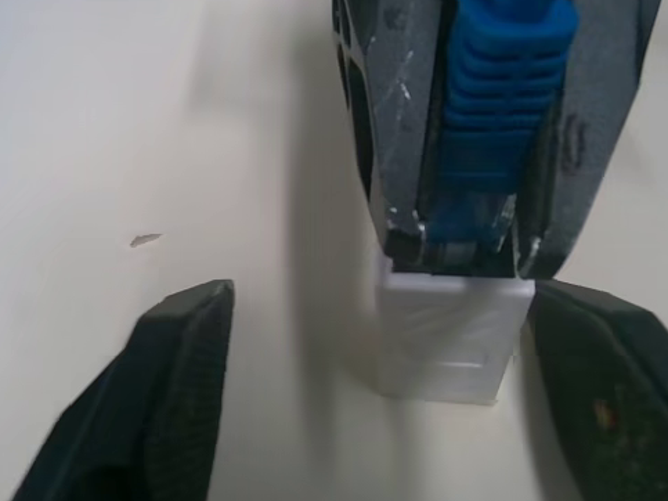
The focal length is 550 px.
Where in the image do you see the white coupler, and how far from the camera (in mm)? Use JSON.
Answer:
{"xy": [450, 335], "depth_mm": 81}

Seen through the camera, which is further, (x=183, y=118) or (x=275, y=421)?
(x=183, y=118)

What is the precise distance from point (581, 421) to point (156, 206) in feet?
0.308

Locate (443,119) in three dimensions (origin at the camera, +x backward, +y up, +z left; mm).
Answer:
(-64, 15, -13)

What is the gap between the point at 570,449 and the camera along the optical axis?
8.6cm

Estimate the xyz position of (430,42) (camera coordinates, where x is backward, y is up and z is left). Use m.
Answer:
(-0.066, 0.025, -0.012)

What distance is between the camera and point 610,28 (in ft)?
0.213

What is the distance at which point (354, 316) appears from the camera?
0.346 feet

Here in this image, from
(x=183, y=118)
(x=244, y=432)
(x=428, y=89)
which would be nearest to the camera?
(x=428, y=89)

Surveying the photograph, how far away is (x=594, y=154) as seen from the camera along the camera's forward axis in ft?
0.200

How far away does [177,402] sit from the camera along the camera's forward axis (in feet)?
0.227

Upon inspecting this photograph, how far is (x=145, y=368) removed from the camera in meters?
0.067

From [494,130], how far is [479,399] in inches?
2.01

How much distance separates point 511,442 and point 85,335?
0.260 ft

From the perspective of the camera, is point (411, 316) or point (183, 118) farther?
point (183, 118)

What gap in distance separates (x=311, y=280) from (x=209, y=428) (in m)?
0.036

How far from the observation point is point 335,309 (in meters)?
0.107

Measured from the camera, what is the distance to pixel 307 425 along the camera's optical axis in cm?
9.3
